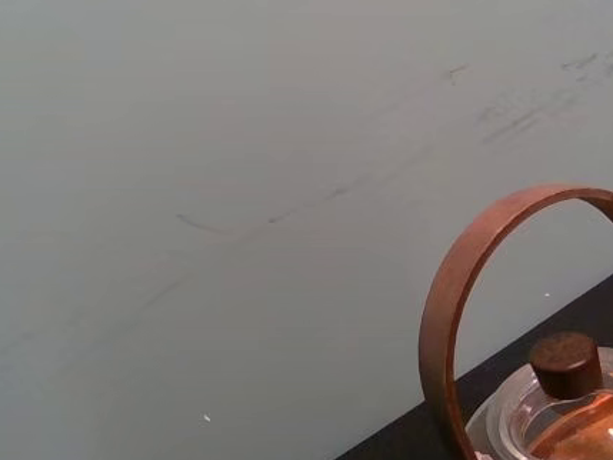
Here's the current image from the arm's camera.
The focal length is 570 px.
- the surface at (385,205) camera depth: 0.420 m.
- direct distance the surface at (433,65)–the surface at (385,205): 0.109 m.
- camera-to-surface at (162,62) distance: 0.376 m.
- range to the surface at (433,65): 0.400 m.
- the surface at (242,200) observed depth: 0.406 m.
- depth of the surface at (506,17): 0.397 m.
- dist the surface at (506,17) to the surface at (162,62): 0.246 m.
